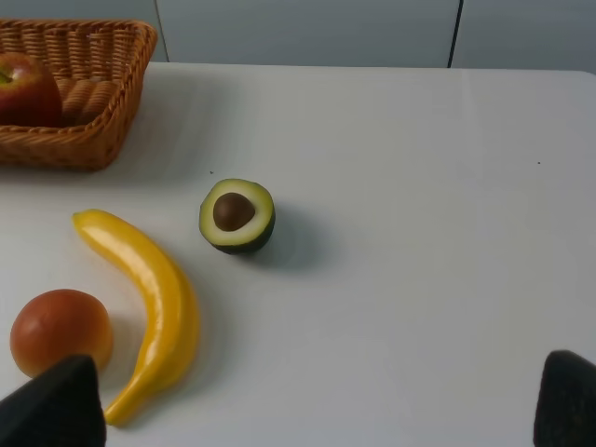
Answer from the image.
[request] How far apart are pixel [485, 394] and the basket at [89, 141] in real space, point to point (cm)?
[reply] Around 36.7cm.
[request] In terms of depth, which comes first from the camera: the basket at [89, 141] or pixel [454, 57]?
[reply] That's the basket at [89, 141].
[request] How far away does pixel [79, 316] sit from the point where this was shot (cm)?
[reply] Roughly 38.1cm.
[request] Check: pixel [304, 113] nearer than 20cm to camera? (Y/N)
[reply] N
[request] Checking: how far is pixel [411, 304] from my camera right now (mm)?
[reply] Around 441mm.
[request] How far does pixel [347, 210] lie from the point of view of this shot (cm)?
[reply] I'd estimate 50.3cm.
